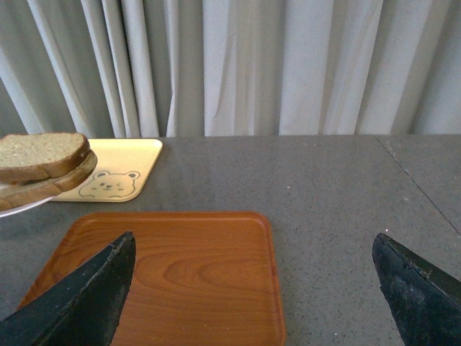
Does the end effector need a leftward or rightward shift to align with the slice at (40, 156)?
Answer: Left
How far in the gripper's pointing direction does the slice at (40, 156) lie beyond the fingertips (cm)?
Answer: Roughly 25.4 cm
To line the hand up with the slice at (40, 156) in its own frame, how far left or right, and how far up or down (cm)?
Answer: Left: 25.4 cm, down: 9.2 cm
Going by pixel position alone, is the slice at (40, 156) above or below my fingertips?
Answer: Above
